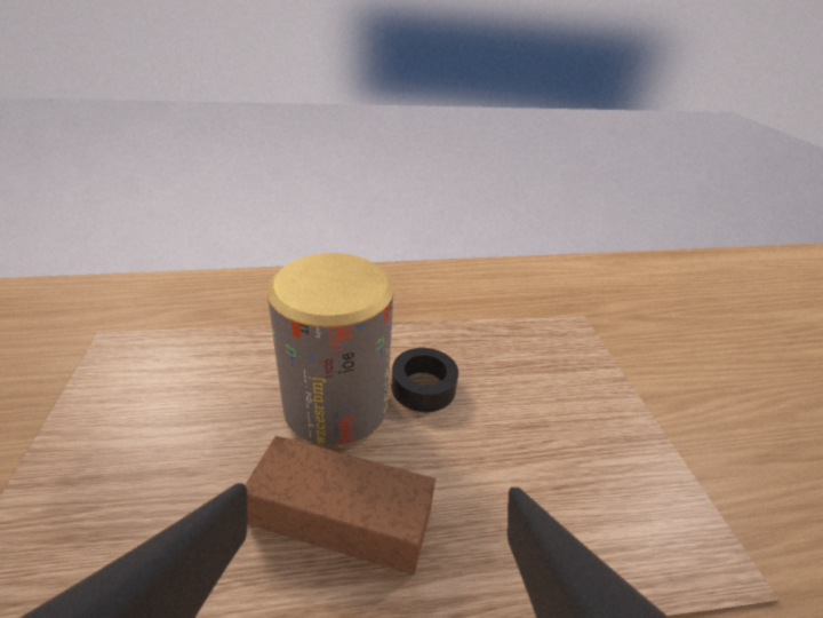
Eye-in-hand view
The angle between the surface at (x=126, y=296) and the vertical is 90°.
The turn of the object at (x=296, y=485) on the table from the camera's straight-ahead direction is 78°.
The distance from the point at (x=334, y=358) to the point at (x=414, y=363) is 4.5 inches.
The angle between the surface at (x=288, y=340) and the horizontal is 90°.
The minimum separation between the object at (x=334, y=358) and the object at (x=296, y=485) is 0.8 inches.
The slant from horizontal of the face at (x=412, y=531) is 0°.
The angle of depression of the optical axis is 37°.
